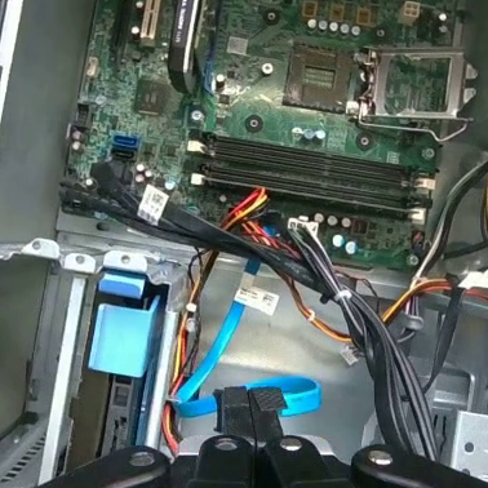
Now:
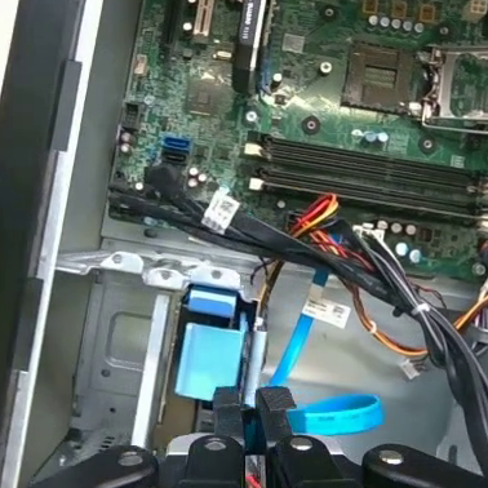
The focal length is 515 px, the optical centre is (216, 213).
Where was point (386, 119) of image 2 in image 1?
[325, 117]
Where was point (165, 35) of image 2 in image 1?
[115, 38]
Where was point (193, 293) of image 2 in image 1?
[105, 276]
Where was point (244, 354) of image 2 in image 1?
[155, 333]
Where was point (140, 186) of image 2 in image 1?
[89, 182]
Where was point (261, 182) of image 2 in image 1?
[201, 177]
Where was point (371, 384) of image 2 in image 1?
[311, 369]
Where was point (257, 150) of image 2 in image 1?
[199, 147]
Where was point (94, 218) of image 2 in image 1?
[47, 213]
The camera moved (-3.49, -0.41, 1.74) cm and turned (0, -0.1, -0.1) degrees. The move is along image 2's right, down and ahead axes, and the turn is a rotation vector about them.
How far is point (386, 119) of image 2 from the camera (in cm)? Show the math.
Same point in image 1: (325, 117)
Lens distortion: small
Corrected for the turn = (325, 117) rotated by (0, 0.1, 0.1) degrees = (326, 117)
Disparity in x = 326 - 386 = -60 px
Pixels from centre = 326 - 216 = 110 px
Depth = (focal length · move right - pixels from centre · move ahead) / disparity = (515 · (-3.49) - 110 · 1.74) / (-60) = (-1797.35 - 191.4) / (-60) = -1988.75 / (-60) = 33.1 cm
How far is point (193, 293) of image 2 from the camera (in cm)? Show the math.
Same point in image 1: (105, 276)
Lens distortion: small
Corrected for the turn = (105, 276) rotated by (0, 0.1, 0.1) degrees = (106, 276)
Disparity in x = 106 - 193 = -87 px
Pixels from centre = 106 - 216 = -110 px
Depth = (focal length · move right - pixels from centre · move ahead) / disparity = (515 · (-3.49) - (-110) · 1.74) / (-87) = (-1797.35 - (-191.4)) / (-87) = -1605.95 / (-87) = 18.5 cm
